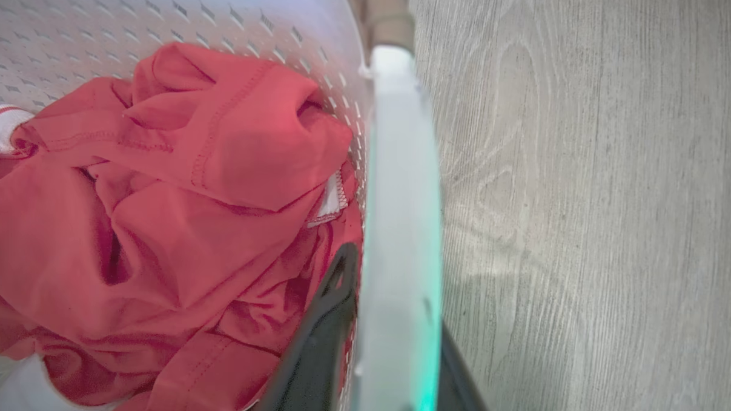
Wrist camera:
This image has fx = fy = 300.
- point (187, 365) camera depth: 0.143 m.
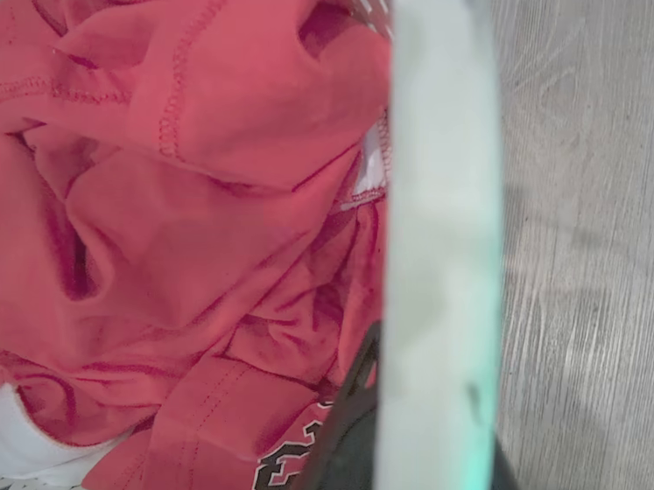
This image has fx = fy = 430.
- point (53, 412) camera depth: 0.185 m.
